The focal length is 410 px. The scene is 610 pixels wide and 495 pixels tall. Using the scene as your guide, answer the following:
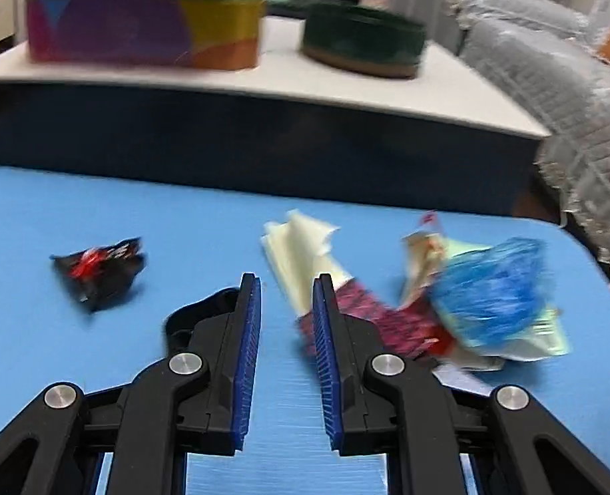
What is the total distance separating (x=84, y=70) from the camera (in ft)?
0.975

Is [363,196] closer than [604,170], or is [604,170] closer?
[363,196]

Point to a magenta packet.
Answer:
[382,319]

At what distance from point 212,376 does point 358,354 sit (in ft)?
0.103

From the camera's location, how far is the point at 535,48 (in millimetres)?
1020

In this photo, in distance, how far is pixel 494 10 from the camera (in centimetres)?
135.3

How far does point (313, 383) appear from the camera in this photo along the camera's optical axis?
0.233 m

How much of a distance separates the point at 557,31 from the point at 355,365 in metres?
1.987

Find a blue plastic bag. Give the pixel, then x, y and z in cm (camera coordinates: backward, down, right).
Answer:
(489, 293), at (-22.4, 3.0, 10.8)

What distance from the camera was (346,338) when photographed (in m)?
0.093

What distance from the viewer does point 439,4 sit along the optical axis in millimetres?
1819

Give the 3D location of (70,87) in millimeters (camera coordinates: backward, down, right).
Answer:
(-290, -131, -202)

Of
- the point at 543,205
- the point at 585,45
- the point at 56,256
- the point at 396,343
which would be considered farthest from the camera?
the point at 585,45

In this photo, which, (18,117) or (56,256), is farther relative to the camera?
(18,117)

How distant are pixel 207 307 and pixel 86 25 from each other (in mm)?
270

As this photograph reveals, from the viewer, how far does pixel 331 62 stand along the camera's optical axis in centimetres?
37.7

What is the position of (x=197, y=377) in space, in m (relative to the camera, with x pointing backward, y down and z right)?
(-0.076, 0.026, -0.021)

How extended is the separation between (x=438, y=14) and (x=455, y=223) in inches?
78.50

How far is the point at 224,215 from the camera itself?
1.104 ft
